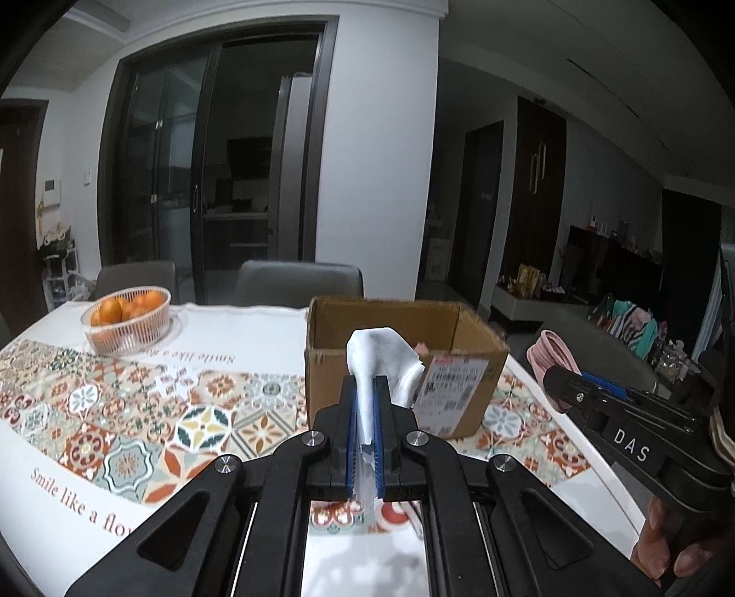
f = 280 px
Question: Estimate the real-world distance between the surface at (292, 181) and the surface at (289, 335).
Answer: 1.17 meters

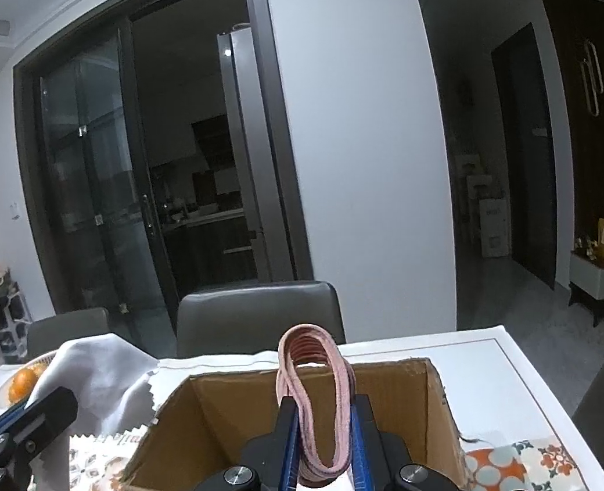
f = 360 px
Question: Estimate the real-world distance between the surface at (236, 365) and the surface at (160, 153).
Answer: 3.53 meters

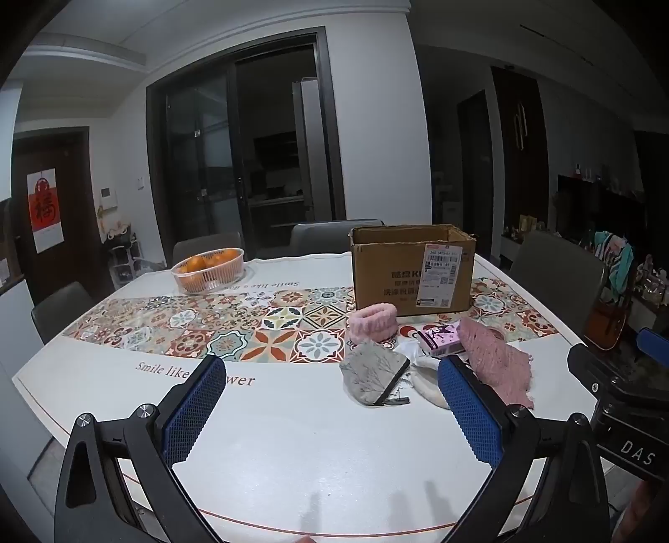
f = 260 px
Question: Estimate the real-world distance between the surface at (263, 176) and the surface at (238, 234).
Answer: 2.89 meters

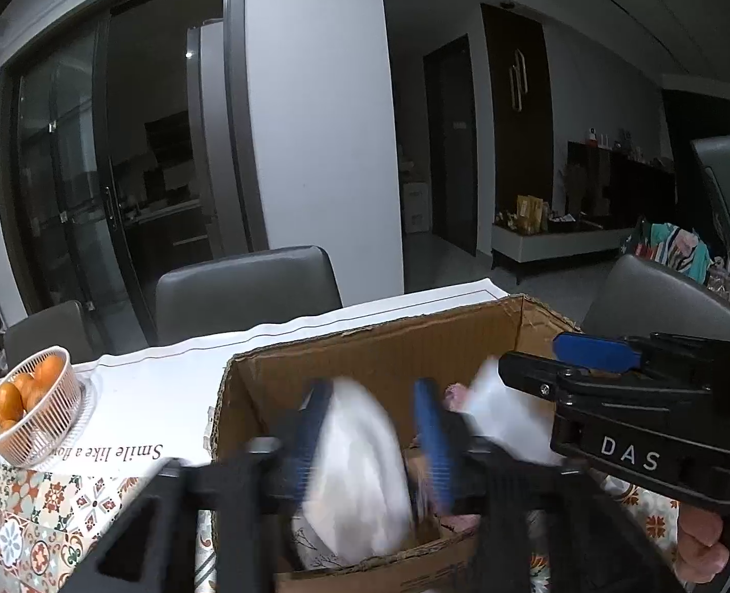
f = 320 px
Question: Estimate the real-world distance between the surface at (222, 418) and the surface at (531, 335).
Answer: 0.23 meters

